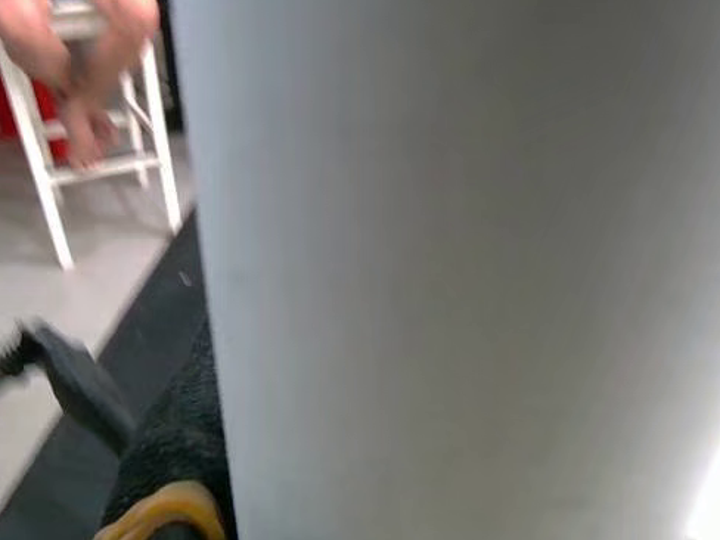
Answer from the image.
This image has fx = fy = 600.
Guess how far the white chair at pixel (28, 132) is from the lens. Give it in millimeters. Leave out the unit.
940

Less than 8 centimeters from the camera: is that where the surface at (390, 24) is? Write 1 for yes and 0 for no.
1

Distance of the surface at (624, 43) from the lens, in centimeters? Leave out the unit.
4

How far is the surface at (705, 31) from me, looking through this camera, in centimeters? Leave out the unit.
4

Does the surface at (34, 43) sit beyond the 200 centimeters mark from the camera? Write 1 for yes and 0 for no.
0

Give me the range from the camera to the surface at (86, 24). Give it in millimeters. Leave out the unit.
922

